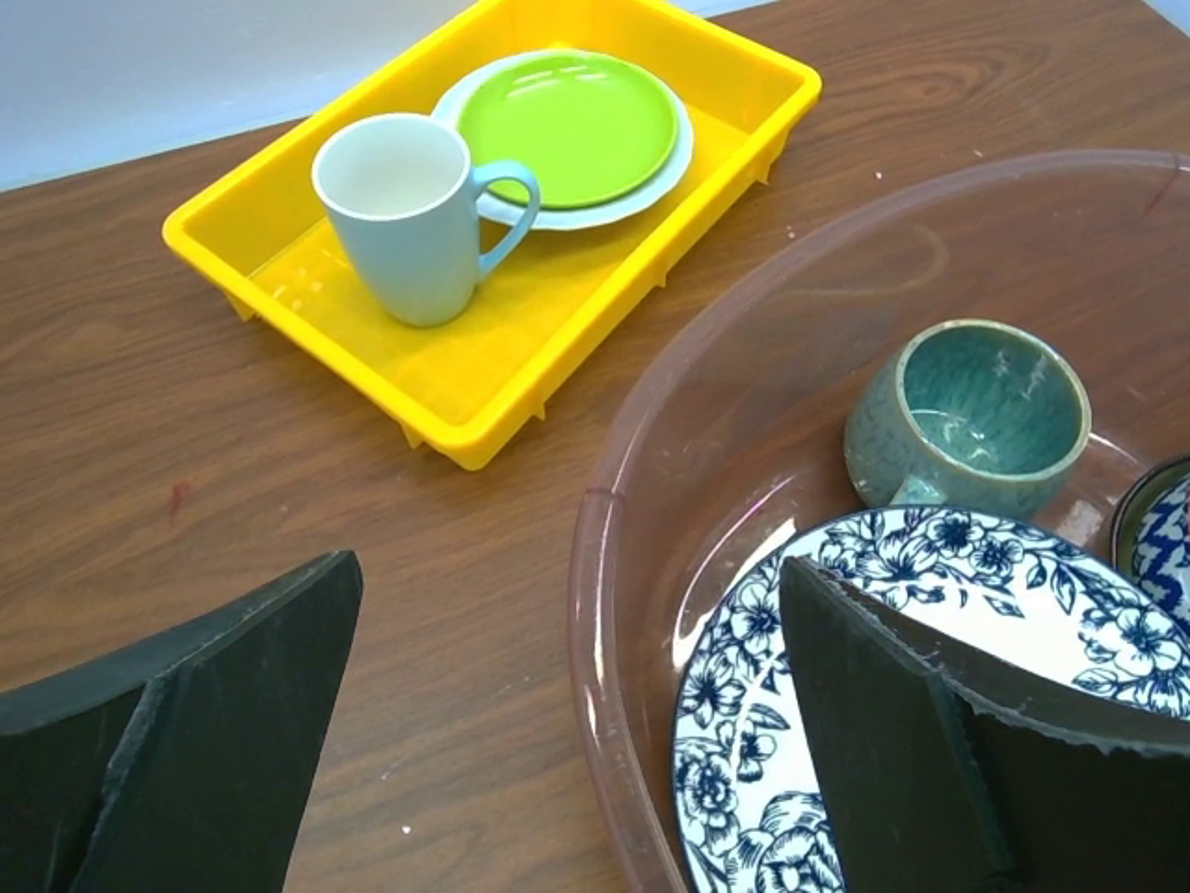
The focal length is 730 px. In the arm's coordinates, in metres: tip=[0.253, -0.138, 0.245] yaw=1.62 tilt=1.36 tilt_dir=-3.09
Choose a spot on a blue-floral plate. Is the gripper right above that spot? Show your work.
Blue-floral plate: pixel (1006, 586)
Where the gripper would land: (578, 664)
Offset right in the image ≈ 0.181 m
Offset up in the image ≈ 0.050 m
Image right, in the arm's axes = (cos(yaw), sin(yaw)) = (cos(1.62), sin(1.62)) = (-0.049, 0.999)
Image up, in the arm's axes = (-sin(yaw), cos(yaw)) = (-0.999, -0.049)
Move = offset right × image right + offset up × image up = 0.181 × (-0.049, 0.999) + 0.050 × (-0.999, -0.049) = (-0.059, 0.178) m
New position = tip + move = (0.253, -0.138) + (-0.059, 0.178) = (0.194, 0.040) m
Length of the move = √((-0.059)² + 0.178²) = 0.188 m
Lined up (within 0.02 m)? 0.188 ≥ 0.02, so no
